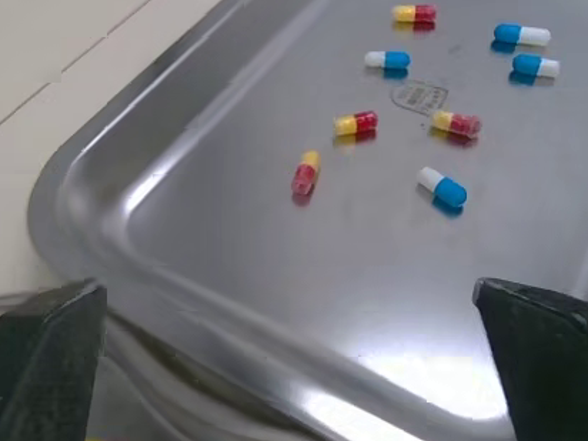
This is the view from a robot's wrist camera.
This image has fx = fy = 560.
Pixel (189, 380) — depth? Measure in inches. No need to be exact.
Pixel (189, 380) sits about 6 in away.
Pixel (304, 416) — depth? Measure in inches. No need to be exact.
Pixel (304, 416) sits about 6 in away.
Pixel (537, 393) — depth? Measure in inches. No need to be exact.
Pixel (537, 393) sits about 3 in away.
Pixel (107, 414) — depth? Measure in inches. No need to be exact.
Pixel (107, 414) sits about 6 in away.
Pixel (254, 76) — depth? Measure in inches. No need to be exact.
Pixel (254, 76) sits about 11 in away.
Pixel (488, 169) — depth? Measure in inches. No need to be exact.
Pixel (488, 169) sits about 9 in away.
